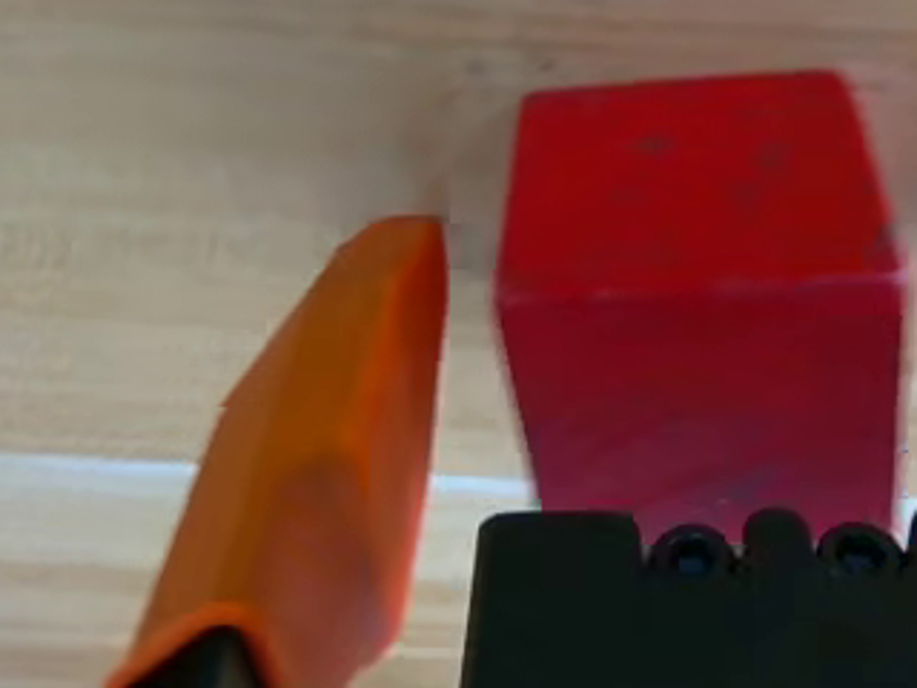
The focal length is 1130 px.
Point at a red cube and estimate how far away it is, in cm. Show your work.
Location: (692, 207)
Edge pixels: (501, 321), (904, 292)
Apparent span = sqrt((904 - 501)^2 + (321 - 292)^2) = 404 px
Physical span: about 3.9 cm
Depth = focal length * physical span / apparent span = 1130 * 3.9 / 404 = 10.9 cm
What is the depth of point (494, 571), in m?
0.072
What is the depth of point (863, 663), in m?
0.065
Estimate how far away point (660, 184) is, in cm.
12.3
